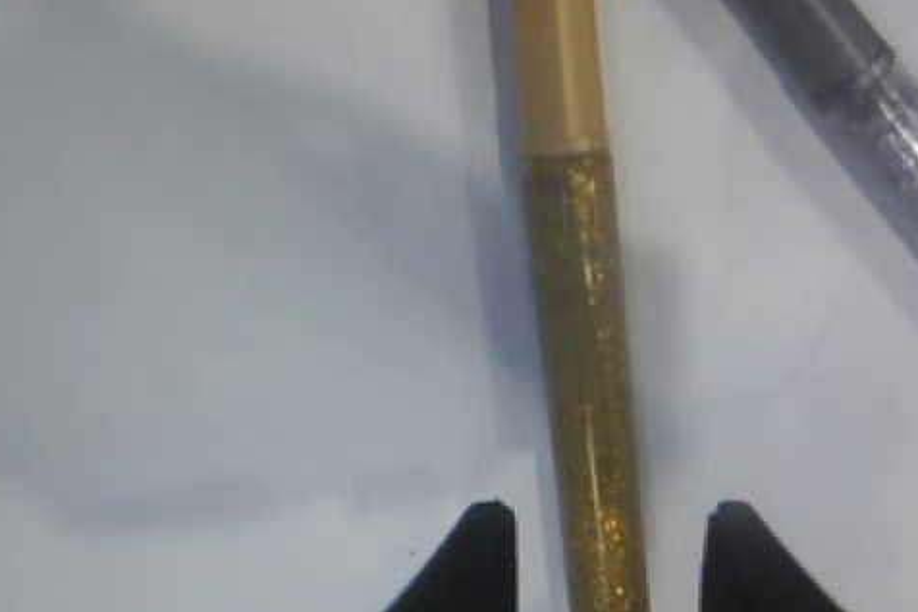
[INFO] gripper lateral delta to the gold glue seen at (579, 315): Left 0.5 cm.
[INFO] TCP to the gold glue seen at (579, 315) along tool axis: 3.8 cm.
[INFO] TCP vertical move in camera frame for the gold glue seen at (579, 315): Up.
